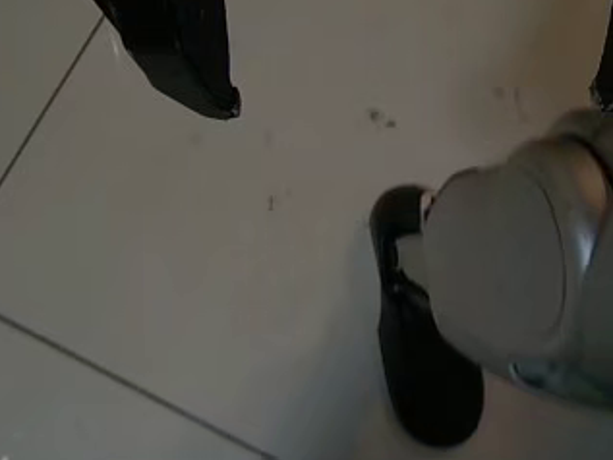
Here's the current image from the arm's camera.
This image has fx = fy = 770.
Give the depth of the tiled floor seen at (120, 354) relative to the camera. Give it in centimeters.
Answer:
I'd estimate 59.5 centimeters.
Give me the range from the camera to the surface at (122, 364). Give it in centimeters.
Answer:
It's 59.3 centimeters away.
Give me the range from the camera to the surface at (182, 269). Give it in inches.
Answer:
23.8 inches or so.
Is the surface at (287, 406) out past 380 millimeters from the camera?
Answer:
Yes.
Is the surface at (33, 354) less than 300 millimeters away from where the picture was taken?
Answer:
No.
